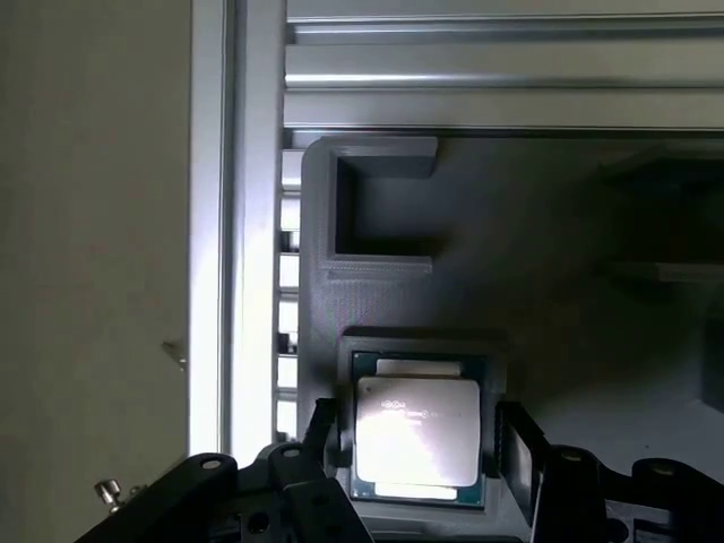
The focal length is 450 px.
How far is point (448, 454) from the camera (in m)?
0.147
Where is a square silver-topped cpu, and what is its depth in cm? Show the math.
Location: (415, 424)
Edge pixels: (355, 430), (479, 433)
Apparent size = √((479 − 355)² + (433 − 430)²) = 124 px
True size ≈ 4.1 cm
Distance = focal length × true size ÷ apparent size = 450 × 4.1 ÷ 124 = 14.9 cm
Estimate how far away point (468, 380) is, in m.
0.146
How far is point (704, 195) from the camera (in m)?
0.149
